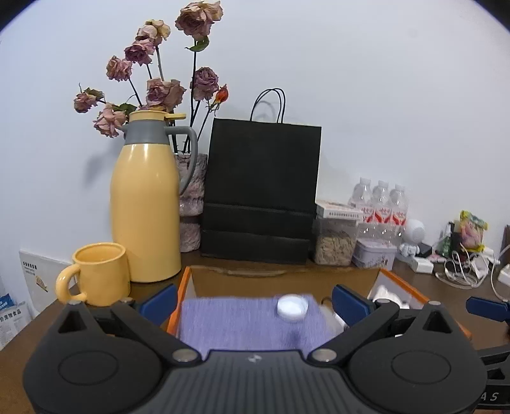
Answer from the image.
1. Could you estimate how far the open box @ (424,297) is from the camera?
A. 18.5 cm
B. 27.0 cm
B
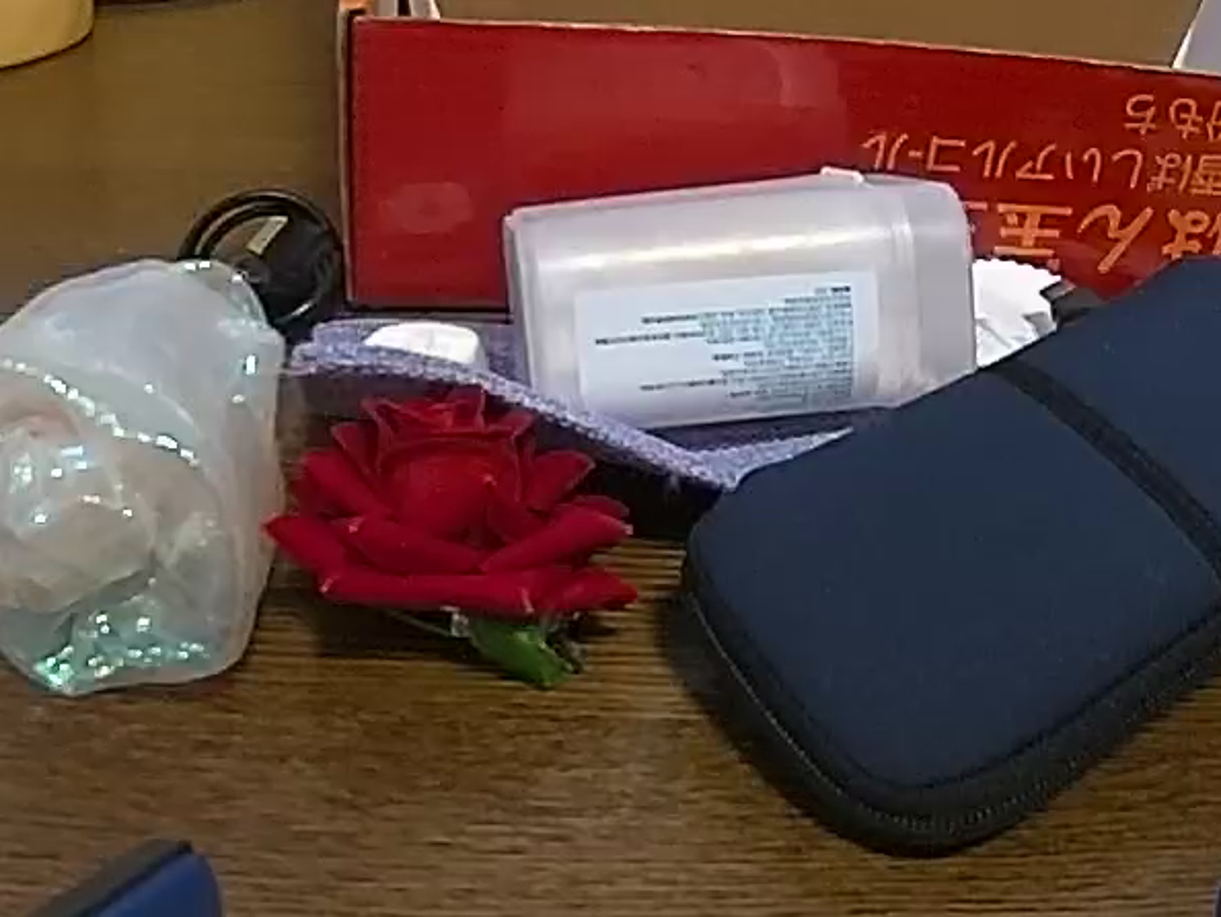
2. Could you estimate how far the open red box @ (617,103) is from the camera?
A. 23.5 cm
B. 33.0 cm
B
